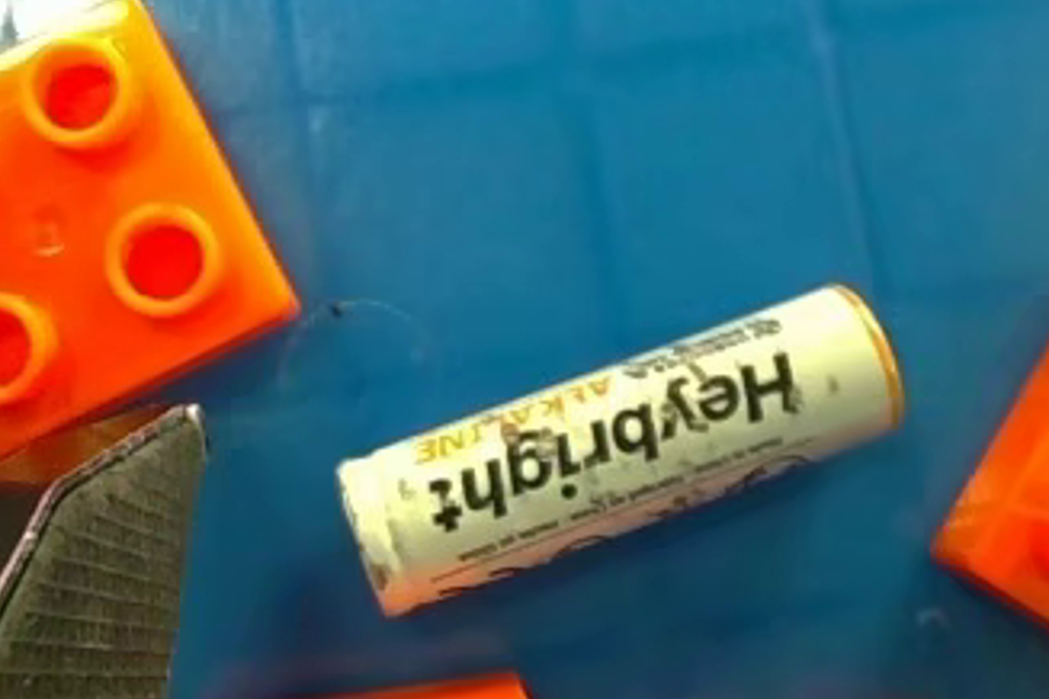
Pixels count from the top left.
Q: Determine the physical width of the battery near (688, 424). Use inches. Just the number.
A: 0.6
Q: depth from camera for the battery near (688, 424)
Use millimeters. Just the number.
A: 114
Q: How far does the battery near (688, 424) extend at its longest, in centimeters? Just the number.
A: 5.1
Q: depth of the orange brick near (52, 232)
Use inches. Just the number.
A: 4.3
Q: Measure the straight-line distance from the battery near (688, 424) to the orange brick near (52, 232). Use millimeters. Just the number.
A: 59
